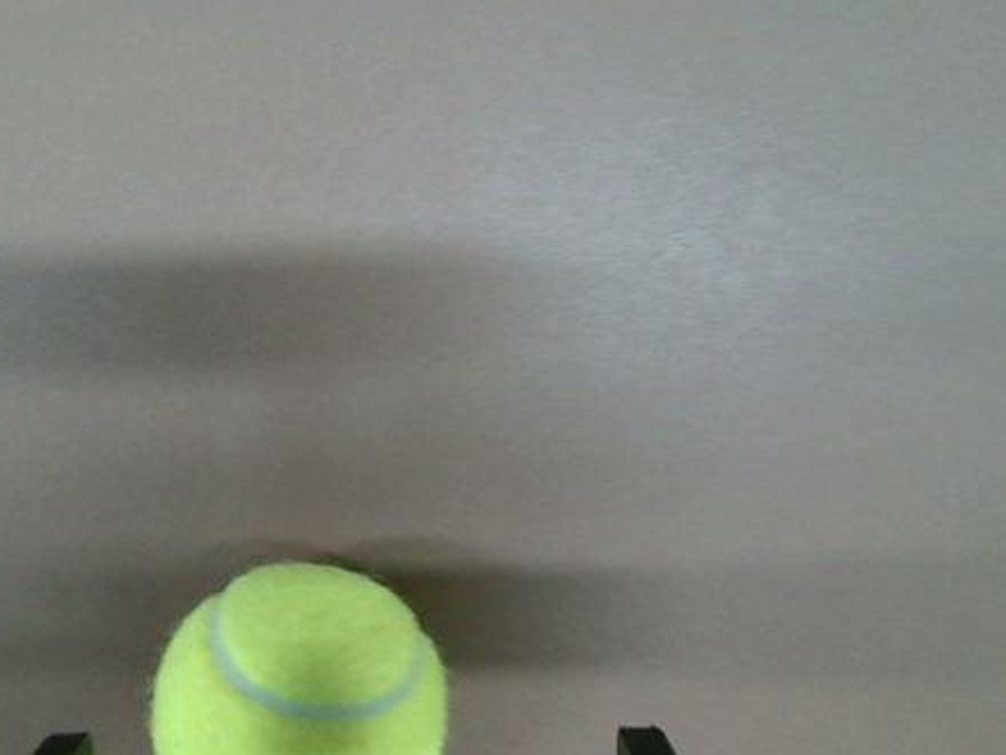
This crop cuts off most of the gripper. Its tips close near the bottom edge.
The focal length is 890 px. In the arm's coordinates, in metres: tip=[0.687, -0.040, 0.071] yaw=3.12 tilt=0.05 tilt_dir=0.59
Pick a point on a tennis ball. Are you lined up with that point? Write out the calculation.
Tennis ball: at (302, 680)
Spot straight below the gripper: (370, 693)
Gap right in the picture ≈ -0.014 m
Gap up in the picture ≈ 0.004 m
Picture right, in the arm's axes = (cos(yaw), sin(yaw)) = (cos(3.12), sin(3.12)) = (-1.000, 0.022)
Picture up, in the arm's axes = (-sin(yaw), cos(yaw)) = (-0.022, -1.000)
Move = gap right * picture right + gap up * picture up = -0.014 * (-1.000, 0.022) + 0.004 * (-0.022, -1.000) = (0.014, -0.004) m
New position = tip + move = (0.687, -0.040) + (0.014, -0.004) = (0.701, -0.044) m
Distance to move = sqrt(0.014^2 + (-0.004)^2) = 0.015 m
Lined up (within 0.02 m)? 0.015 < 0.02, so yes
